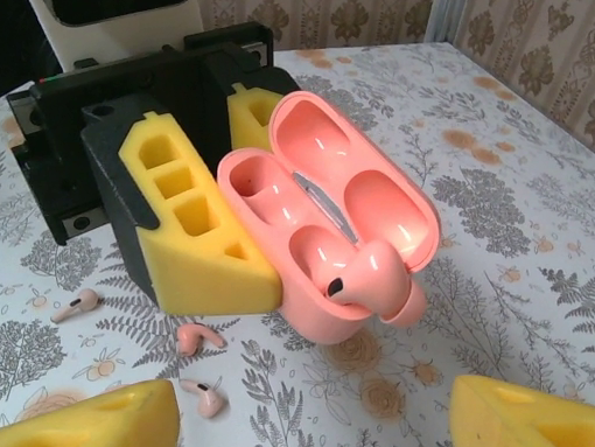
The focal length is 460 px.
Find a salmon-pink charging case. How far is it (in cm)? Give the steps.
Position in the image: (320, 155)
Edges: (246, 148), (418, 320)
Span in pixels = √((418 - 246)² + (320 - 148)²) = 243 px
Real span ≈ 6.8 cm
Depth = focal length · real span / span in pixels = 460 · 6.8 / 243 = 12.9 cm
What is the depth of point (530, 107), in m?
0.62
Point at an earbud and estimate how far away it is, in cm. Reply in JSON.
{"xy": [210, 404], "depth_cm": 27.9}
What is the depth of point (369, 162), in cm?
11.8
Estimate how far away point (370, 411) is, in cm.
29.2
